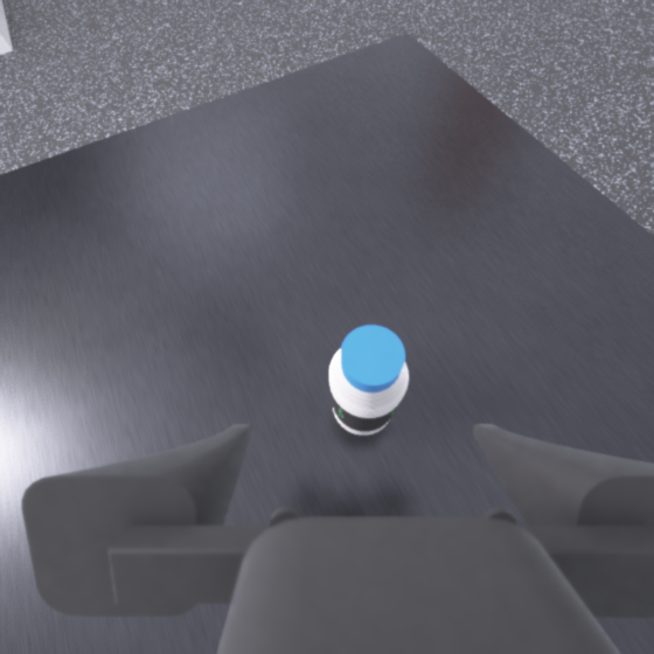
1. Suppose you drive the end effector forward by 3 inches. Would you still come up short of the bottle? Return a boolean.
False
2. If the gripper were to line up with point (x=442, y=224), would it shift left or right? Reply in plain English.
Aligning the TCP with point (x=442, y=224) requires a shift to the right.
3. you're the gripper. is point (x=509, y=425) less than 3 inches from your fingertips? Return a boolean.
False
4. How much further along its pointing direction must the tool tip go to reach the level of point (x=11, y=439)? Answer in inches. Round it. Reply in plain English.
Only counting the approach direction, point (x=11, y=439) is forward of the fingertip plane by 5 inches.
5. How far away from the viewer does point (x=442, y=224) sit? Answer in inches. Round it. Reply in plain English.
The picture puts point (x=442, y=224) at a depth of 13 inches.
